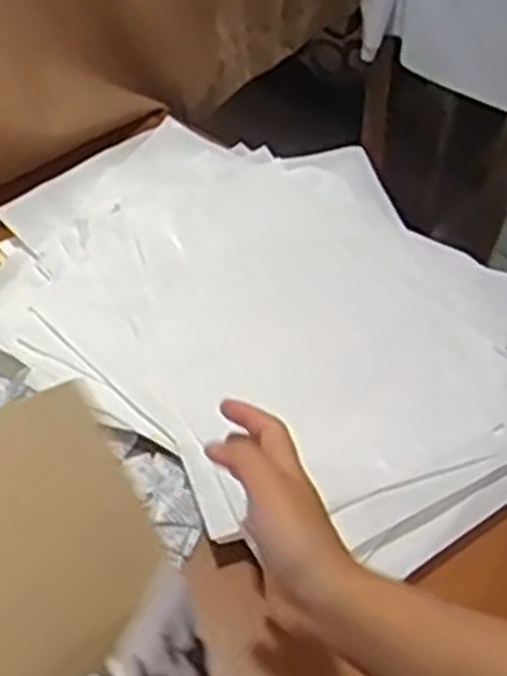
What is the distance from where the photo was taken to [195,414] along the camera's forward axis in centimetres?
71.6

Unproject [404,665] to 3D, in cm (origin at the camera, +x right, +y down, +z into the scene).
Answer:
(7.5, 16.2, 45.0)

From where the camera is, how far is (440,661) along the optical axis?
1.462 feet

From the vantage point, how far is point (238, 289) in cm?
79.6

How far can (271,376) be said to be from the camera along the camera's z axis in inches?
28.64

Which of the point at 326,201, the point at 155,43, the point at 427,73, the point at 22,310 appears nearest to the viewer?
the point at 22,310

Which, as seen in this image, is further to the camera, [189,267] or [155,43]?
[155,43]

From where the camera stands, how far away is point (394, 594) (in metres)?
0.455

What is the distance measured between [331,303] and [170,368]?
0.495 ft

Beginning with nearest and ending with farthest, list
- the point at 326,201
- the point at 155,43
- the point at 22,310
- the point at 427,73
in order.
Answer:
the point at 22,310
the point at 326,201
the point at 155,43
the point at 427,73

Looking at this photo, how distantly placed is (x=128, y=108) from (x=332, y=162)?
0.775 ft

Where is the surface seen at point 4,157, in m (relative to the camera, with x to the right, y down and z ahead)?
(-0.235, -0.170, 0.880)

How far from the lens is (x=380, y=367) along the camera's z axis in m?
0.744

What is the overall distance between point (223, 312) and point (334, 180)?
191mm

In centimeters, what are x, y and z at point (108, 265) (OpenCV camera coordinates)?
(-12.5, -6.2, 80.3)

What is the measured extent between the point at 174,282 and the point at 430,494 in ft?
0.944

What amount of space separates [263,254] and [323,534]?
0.394 m

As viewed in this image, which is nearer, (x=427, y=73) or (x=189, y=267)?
(x=189, y=267)

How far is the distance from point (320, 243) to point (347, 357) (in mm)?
126

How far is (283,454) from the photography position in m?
0.523

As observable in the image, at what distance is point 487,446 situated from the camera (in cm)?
69.3

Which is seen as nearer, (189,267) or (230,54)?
(189,267)

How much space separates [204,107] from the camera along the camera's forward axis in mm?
1076
